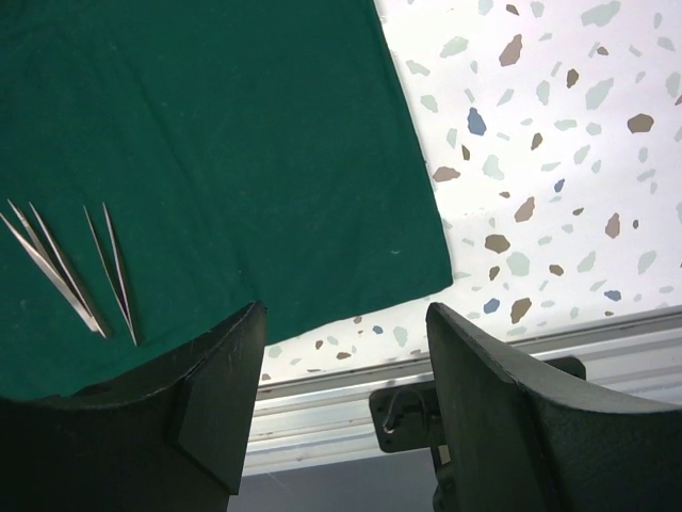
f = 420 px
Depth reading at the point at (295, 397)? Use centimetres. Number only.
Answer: 40.6
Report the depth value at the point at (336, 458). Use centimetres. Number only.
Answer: 42.9
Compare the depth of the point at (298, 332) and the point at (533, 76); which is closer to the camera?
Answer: point at (533, 76)
